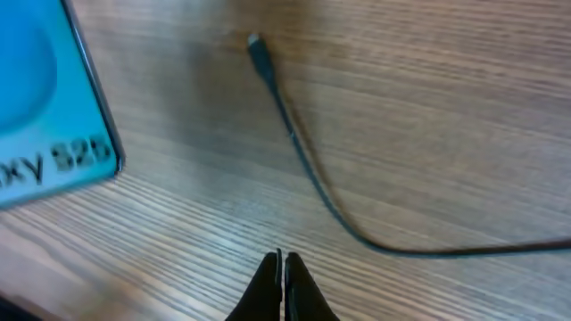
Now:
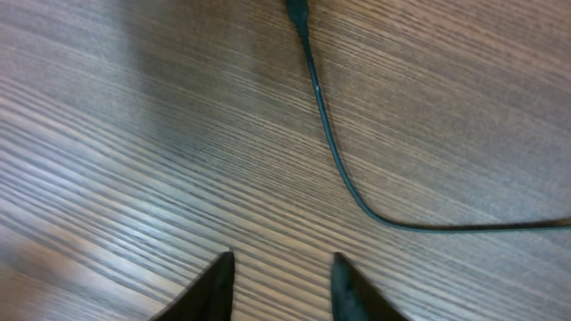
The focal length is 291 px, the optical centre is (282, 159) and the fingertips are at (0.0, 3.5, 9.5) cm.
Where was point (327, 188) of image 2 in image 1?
[322, 220]
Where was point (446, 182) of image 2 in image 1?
[437, 206]
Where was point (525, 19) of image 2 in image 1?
[492, 32]
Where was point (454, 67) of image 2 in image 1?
[422, 92]
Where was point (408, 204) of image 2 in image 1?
[401, 231]
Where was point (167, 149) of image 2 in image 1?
[206, 204]
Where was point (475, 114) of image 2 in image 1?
[455, 135]
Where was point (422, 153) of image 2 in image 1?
[406, 180]
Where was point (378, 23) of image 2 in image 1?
[339, 65]
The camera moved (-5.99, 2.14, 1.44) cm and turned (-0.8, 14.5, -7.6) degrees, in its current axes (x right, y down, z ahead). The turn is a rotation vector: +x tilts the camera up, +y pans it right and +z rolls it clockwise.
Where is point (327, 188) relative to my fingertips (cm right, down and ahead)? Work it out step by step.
Match in image 1: (322, 220)
Lens distortion: small
With the camera's turn undone = (322, 220) rotated by (0.8, -14.5, 7.6) degrees = (240, 216)
Parallax in x = 240 - 327 = -87 px
Pixels from centre = 240 - 282 = -42 px
Depth = (focal length * move right - pixels from centre * move ahead) / parallax = (291 * (-5.99) - (-42) * 1.44) / (-87) = (-1743.09 - (-60.48)) / (-87) = -1682.61 / (-87) = 19.3 cm
Right of the camera = (x - centre x) * depth / focal length = (327 - 282) * 19.3 / 291 = 3.0 cm
Down from the camera = (y - centre y) * depth / focal length = (188 - 159) * 19.3 / 291 = 1.9 cm
Offset = (right, down, depth) - fingertips = (3.0, 1.9, 19.3) - (0.0, 3.5, 9.5) = (3.0, -1.6, 9.8) cm
Is that point where the fingertips would close? no
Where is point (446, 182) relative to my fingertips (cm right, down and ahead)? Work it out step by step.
Match in image 1: (437, 206)
Lens distortion: small
With the camera's turn undone = (437, 206) rotated by (0.8, -14.5, 7.6) degrees = (346, 211)
Parallax in x = 346 - 446 = -100 px
Pixels from centre = 346 - 282 = 64 px
Depth = (focal length * move right - pixels from centre * move ahead) / parallax = (291 * (-5.99) - 64 * 1.44) / (-100) = (-1743.09 - 92.16) / (-100) = -1835.25 / (-100) = 18.4 cm
Right of the camera = (x - centre x) * depth / focal length = (446 - 282) * 18.4 / 291 = 10.4 cm
Down from the camera = (y - centre y) * depth / focal length = (182 - 159) * 18.4 / 291 = 1.5 cm
Offset = (right, down, depth) - fingertips = (10.4, 1.5, 18.4) - (0.0, 3.5, 9.5) = (10.4, -2.0, 8.9) cm
Is that point where the fingertips would close? no
